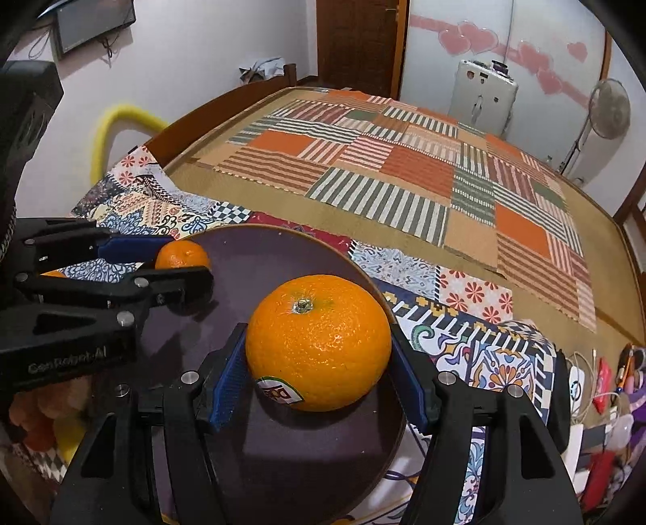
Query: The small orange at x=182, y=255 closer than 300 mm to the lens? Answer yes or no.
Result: yes
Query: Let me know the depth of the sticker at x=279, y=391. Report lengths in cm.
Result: about 8.0 cm
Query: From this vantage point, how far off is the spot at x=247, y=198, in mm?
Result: about 505 mm
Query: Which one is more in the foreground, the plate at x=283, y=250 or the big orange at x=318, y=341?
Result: the big orange
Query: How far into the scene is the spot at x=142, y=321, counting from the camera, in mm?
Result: about 79 mm
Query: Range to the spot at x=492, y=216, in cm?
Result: about 46.8 cm
